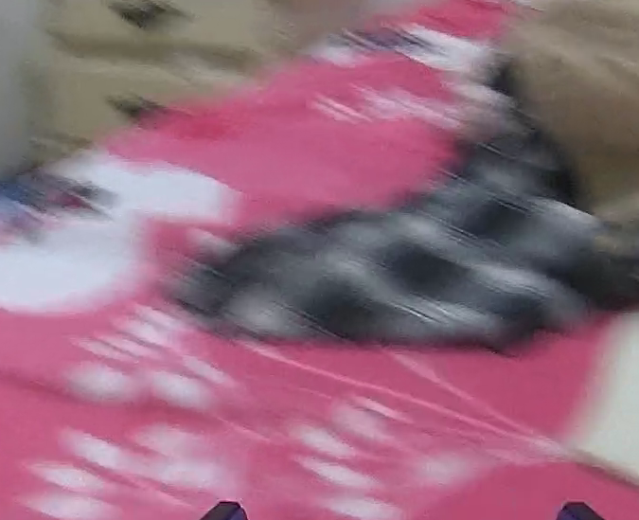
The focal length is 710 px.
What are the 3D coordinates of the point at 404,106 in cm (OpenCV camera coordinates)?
(7.0, -13.2, 59.1)

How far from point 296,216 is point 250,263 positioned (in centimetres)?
5.4

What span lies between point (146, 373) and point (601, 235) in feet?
0.799

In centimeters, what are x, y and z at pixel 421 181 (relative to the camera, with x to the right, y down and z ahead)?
(6.4, -5.1, 44.7)

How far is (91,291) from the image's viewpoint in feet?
1.016

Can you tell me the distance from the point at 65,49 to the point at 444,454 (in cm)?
127.1

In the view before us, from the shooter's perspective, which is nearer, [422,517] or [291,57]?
[422,517]

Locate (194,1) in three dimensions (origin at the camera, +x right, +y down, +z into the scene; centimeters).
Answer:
(-21.9, -44.4, 114.3)

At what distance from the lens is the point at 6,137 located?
4.731 feet

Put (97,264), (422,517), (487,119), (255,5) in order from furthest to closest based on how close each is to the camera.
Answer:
(255,5)
(487,119)
(97,264)
(422,517)

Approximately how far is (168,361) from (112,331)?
35 millimetres

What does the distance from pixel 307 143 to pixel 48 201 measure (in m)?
0.187

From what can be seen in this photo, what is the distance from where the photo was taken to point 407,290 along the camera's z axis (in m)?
0.323

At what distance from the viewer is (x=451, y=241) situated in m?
0.360

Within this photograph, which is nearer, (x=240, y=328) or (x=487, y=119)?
(x=240, y=328)

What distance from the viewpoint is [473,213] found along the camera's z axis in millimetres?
373

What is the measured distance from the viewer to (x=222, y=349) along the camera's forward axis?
0.279 metres

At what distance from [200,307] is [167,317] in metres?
0.015

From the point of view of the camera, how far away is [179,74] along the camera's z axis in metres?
1.210

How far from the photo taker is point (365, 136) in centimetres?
51.5

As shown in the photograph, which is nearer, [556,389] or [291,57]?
[556,389]

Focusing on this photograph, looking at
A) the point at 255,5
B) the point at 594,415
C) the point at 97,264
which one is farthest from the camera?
the point at 255,5

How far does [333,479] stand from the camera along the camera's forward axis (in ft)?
0.726
